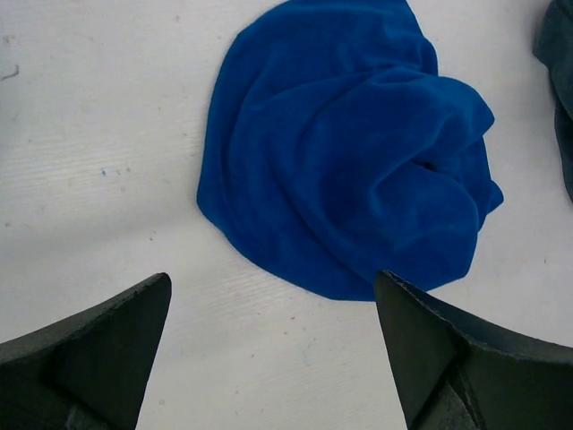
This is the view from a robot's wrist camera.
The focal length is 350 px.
Q: Is the blue cloth at x=345, y=172 located on the left relative to the gripper in this image?
A: no
Q: What depth does the camera see the blue cloth at x=345, y=172 at? Don't use digits.
A: twenty-nine centimetres
